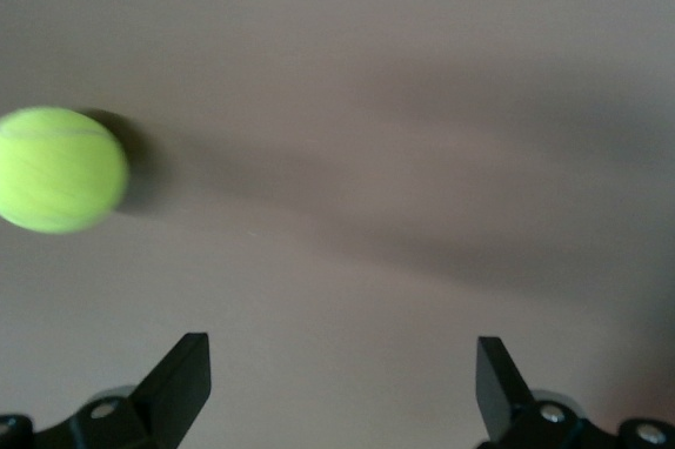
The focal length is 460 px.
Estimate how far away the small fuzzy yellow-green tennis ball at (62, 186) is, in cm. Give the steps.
Real span ~ 6.4 cm
Opposite edges: (62, 108), (62, 232)
Span in the image = 232 - 108 = 124 px
Distance = focal length * real span / span in the image = 460 * 6.4 / 124 = 23.7 cm
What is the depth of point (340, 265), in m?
0.292
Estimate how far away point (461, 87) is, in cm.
23.8
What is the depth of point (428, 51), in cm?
23.2
